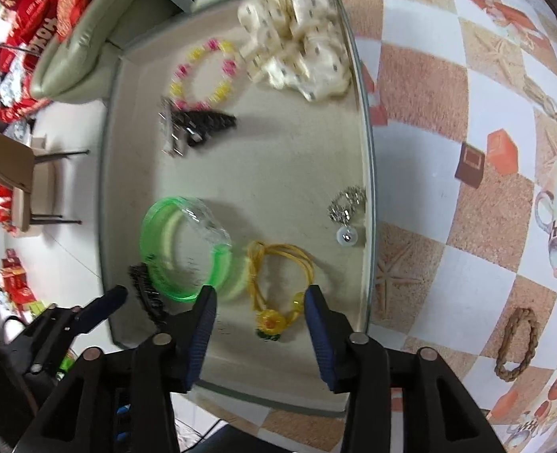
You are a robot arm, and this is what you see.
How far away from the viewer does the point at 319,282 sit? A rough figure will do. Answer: 148 millimeters
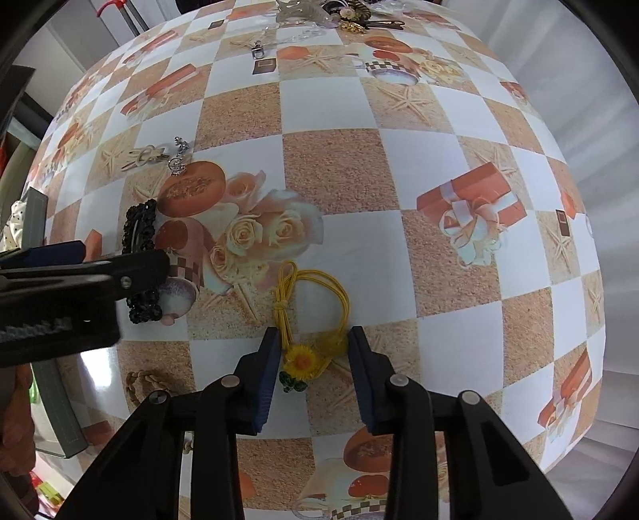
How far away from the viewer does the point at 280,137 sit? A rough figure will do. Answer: 147 millimeters
